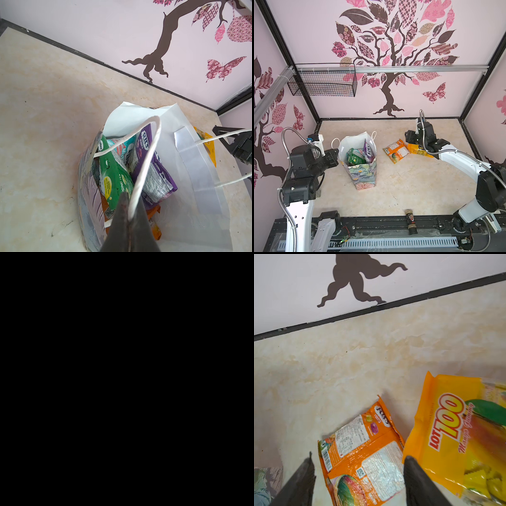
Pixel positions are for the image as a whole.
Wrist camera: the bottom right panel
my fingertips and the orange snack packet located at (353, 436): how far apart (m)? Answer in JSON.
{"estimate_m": 0.181}
